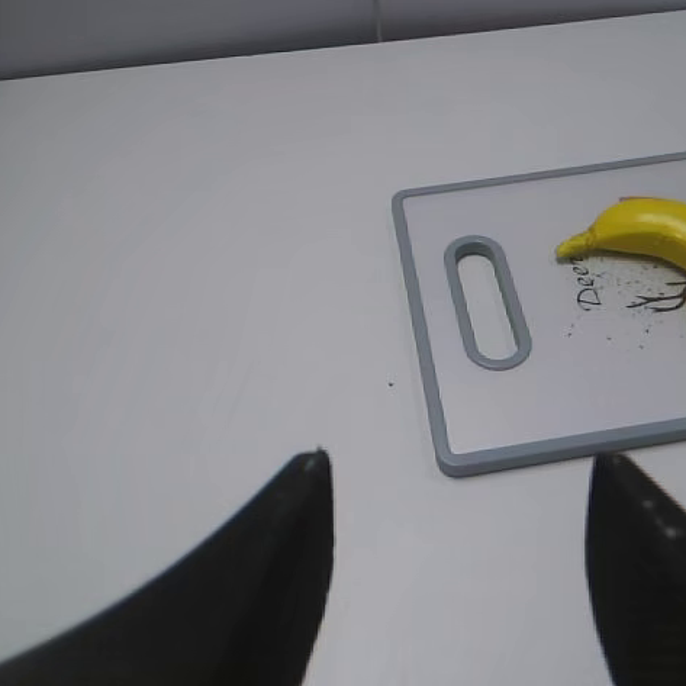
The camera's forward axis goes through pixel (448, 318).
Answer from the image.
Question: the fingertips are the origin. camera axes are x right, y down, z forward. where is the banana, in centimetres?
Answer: (13.9, -8.4, 31.7)

